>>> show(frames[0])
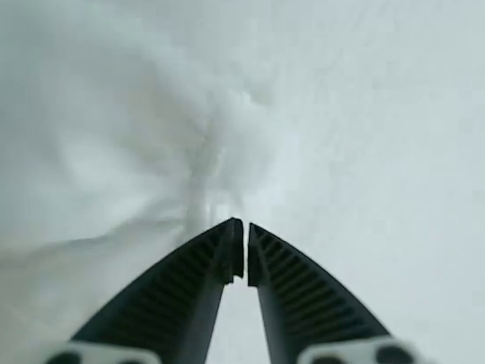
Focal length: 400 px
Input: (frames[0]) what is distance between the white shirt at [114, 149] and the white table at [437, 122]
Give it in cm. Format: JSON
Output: {"result_cm": 12.2}
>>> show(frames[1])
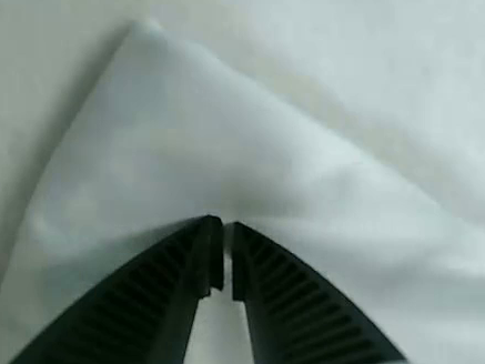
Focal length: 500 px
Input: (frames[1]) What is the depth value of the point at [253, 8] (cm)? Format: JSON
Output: {"result_cm": 11.9}
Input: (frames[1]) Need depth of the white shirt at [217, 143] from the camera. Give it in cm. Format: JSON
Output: {"result_cm": 12.8}
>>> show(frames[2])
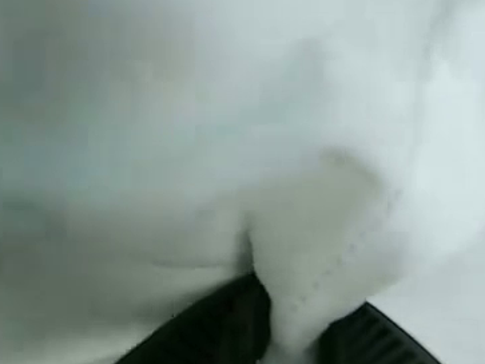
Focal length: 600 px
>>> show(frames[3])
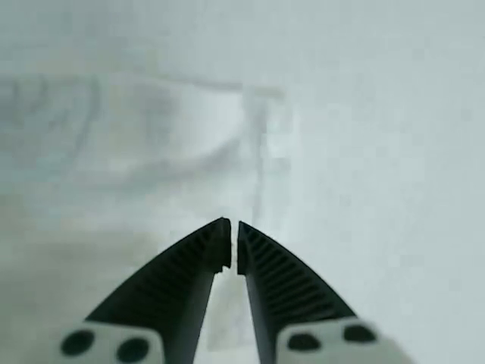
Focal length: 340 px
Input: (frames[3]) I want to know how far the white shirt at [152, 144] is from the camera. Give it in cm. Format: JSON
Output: {"result_cm": 19.2}
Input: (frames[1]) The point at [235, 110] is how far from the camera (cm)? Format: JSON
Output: {"result_cm": 12.6}
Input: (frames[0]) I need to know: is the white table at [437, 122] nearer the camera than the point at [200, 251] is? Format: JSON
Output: {"result": false}
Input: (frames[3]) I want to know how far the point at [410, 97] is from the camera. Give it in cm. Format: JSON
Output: {"result_cm": 21.6}
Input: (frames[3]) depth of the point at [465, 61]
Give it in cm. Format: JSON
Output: {"result_cm": 22.2}
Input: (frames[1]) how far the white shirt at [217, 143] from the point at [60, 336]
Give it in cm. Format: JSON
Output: {"result_cm": 5.8}
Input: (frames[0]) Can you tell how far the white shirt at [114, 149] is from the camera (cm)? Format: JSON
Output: {"result_cm": 15.3}
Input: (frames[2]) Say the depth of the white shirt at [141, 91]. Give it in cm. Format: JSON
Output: {"result_cm": 11.6}
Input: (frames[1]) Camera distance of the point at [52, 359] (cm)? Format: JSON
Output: {"result_cm": 8.6}
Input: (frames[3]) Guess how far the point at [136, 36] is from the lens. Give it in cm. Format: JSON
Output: {"result_cm": 19.0}
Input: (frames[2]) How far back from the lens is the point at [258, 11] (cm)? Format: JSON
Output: {"result_cm": 11.0}
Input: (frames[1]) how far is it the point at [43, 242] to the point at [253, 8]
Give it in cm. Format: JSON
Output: {"result_cm": 7.9}
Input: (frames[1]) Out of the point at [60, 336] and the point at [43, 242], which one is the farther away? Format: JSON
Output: {"result": "point at [43, 242]"}
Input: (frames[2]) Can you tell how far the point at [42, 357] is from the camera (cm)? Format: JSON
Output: {"result_cm": 14.3}
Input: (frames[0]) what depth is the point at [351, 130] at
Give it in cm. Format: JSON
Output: {"result_cm": 15.2}
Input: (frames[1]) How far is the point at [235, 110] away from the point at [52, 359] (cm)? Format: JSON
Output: {"result_cm": 6.9}
